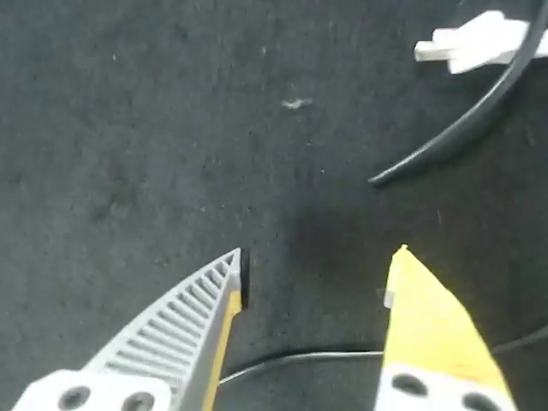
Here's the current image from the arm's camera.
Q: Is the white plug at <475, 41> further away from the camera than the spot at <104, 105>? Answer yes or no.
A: No.
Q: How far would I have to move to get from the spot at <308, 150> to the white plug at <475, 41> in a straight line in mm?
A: 63
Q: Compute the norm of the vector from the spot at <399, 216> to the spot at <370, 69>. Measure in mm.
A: 55
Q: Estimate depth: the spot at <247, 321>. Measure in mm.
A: 153
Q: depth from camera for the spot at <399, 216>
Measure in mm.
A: 145
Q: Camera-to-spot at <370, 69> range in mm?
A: 141
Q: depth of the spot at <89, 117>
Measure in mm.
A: 151
